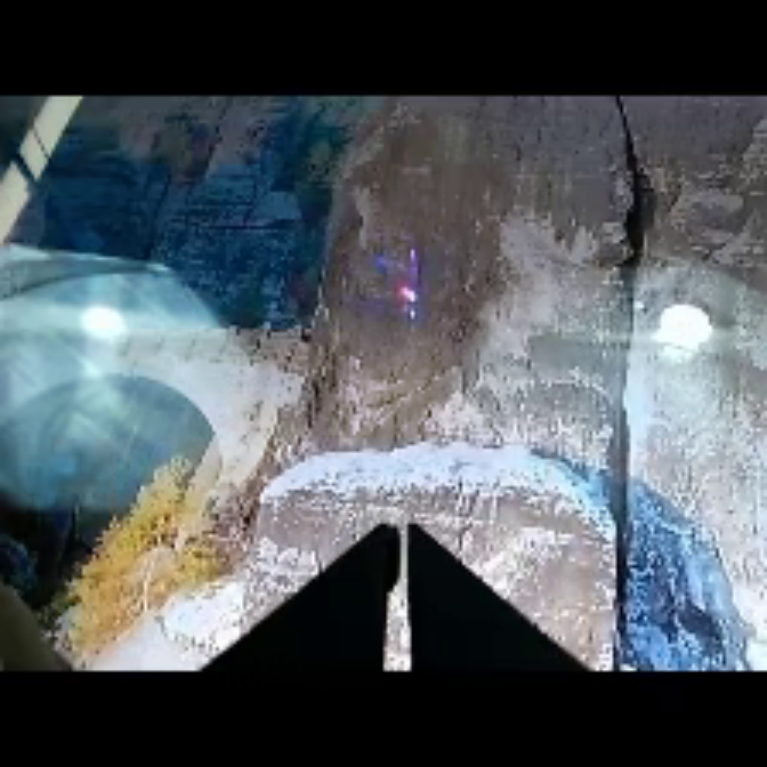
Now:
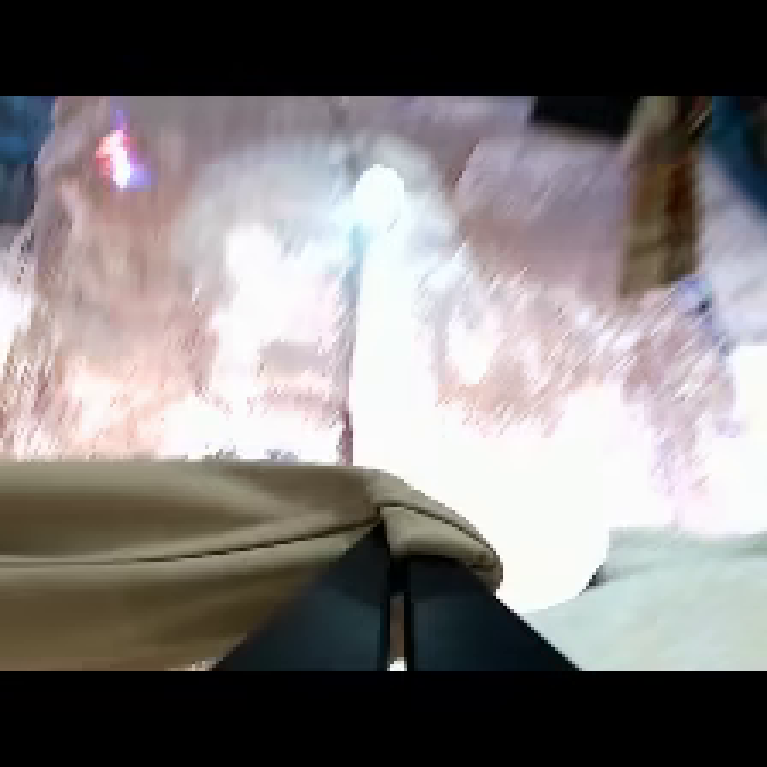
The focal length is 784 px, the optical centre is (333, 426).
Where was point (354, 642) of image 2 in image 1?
on the gripper
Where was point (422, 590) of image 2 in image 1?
on the gripper
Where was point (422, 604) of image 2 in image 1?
on the gripper
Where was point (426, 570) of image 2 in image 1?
on the gripper
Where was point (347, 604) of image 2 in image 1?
on the gripper
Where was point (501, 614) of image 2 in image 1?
on the gripper
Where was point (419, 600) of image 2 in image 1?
on the gripper
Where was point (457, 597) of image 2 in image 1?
on the gripper
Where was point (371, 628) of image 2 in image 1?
on the gripper
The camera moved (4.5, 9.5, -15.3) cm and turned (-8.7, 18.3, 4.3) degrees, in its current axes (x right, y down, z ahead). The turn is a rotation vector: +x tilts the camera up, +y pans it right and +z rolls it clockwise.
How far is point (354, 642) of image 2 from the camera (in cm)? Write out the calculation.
Same point in image 1: it moves with the camera, so can't triangulate
Depth ≈ 11.2 cm
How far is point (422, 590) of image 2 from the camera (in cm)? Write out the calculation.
Same point in image 1: it moves with the camera, so can't triangulate
Depth ≈ 12.9 cm
